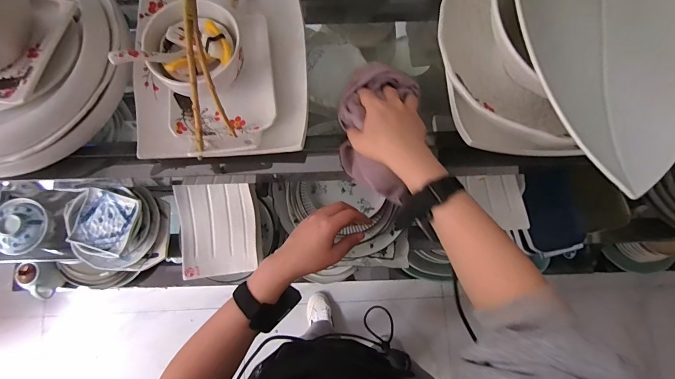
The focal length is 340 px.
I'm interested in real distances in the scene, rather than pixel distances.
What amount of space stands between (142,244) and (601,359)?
0.79 meters

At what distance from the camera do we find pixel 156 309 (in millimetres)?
1612

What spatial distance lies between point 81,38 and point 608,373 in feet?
2.01

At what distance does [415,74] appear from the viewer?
889 mm

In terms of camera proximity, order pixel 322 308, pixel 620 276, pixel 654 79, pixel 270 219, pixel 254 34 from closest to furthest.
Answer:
1. pixel 654 79
2. pixel 254 34
3. pixel 270 219
4. pixel 322 308
5. pixel 620 276

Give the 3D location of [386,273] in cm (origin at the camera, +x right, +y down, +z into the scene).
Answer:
(19.4, 34.2, 136.9)

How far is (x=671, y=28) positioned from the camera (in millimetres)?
384

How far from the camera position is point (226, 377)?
401mm

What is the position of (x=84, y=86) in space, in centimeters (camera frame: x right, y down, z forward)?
(-31.3, -12.7, 40.3)

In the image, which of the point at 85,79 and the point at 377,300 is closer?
the point at 85,79

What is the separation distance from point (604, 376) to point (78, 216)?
876 millimetres

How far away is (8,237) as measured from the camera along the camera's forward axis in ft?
2.25

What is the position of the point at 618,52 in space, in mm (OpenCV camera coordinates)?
(296, -145, 379)

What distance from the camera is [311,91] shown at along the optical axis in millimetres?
761

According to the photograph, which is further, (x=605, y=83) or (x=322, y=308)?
(x=322, y=308)

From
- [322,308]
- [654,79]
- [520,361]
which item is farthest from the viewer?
[322,308]

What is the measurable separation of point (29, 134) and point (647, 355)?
2085 mm

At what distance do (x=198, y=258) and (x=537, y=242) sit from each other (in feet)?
2.39

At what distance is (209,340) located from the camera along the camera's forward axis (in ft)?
1.28

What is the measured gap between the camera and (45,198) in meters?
1.19

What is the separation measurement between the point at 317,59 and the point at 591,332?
1801 mm

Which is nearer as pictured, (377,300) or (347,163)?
(347,163)

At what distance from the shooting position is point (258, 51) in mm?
458
